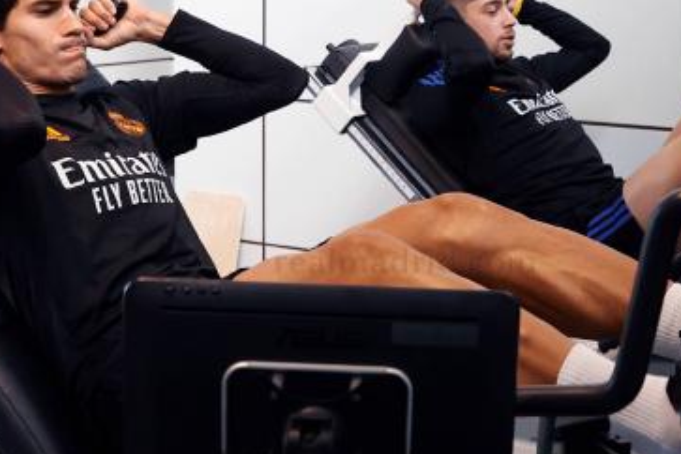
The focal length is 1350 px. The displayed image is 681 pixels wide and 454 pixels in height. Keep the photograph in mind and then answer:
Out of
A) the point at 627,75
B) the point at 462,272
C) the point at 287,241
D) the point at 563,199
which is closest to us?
the point at 462,272

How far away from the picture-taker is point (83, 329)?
2.35m

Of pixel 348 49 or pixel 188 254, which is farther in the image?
pixel 348 49

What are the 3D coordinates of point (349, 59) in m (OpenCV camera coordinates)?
(0.02, -0.43, 3.45)

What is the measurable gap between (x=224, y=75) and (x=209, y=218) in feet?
6.02

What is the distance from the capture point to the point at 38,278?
93.1 inches

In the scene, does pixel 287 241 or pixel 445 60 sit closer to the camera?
pixel 445 60

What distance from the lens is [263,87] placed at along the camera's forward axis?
312 centimetres

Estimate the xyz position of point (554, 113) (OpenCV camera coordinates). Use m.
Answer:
(0.58, -0.31, 3.64)

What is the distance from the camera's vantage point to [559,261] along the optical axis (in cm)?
223

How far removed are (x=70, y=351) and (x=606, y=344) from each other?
1085 millimetres

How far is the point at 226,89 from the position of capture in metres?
3.08

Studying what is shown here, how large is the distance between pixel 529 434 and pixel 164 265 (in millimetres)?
1103

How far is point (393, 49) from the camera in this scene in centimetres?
349

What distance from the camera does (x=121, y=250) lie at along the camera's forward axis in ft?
8.04

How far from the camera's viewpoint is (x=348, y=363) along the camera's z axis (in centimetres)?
139

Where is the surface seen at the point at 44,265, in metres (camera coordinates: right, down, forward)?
(-0.51, 0.07, 2.37)

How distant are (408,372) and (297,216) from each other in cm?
338

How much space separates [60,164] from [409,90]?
1.26 meters

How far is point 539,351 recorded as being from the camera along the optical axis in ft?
6.48

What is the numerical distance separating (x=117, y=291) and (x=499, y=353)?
45.5 inches

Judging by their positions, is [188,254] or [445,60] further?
[445,60]

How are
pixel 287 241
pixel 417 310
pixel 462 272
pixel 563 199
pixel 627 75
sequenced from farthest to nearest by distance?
pixel 287 241, pixel 627 75, pixel 563 199, pixel 462 272, pixel 417 310
